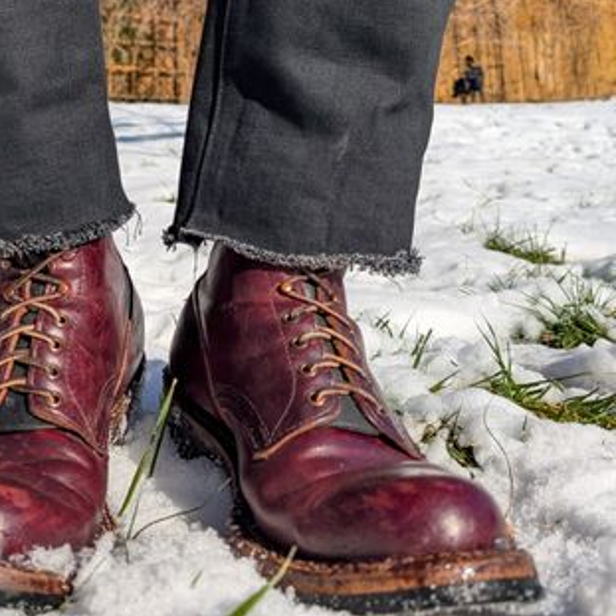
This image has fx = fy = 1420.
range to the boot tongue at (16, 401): 643 millimeters
